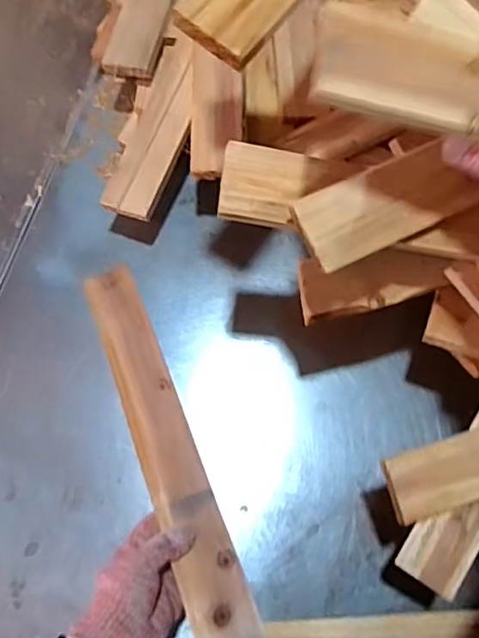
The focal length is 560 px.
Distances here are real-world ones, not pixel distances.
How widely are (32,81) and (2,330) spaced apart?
0.38m

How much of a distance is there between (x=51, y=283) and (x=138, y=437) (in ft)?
0.83

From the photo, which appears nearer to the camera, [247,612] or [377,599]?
[247,612]

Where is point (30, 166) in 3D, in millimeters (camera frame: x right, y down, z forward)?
(-277, -200, 769)

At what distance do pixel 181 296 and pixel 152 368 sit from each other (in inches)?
4.70

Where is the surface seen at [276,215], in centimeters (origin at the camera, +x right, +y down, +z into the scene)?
(3.0, -8.2, 45.6)

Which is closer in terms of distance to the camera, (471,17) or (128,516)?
(471,17)

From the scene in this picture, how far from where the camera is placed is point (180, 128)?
0.69m

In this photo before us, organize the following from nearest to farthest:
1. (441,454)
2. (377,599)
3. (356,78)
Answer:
(356,78) < (441,454) < (377,599)

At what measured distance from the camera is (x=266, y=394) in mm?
664

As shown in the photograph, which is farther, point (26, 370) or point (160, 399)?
point (26, 370)

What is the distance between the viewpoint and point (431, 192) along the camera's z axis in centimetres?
45.4

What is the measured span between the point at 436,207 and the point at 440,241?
3.2cm

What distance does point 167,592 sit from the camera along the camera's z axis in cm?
49.3

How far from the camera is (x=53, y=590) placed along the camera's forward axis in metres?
0.58

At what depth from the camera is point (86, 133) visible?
0.79 metres

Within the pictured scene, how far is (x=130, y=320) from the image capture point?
64.3 centimetres

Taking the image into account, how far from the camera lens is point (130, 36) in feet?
2.35

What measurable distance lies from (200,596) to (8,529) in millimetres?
250

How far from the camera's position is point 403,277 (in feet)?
1.74

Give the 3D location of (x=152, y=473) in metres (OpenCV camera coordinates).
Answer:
(-0.086, 0.152, 0.542)

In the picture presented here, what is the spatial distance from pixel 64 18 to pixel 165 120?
31.5 centimetres

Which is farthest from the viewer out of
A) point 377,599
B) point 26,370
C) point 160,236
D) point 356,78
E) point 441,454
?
point 160,236
